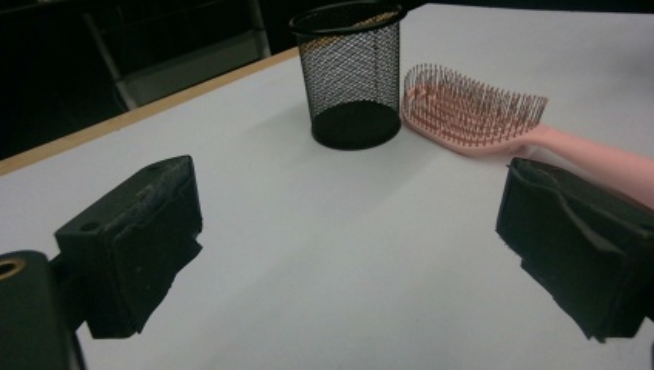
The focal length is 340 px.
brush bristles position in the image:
(x=471, y=108)
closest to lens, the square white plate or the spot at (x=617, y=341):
square white plate not visible
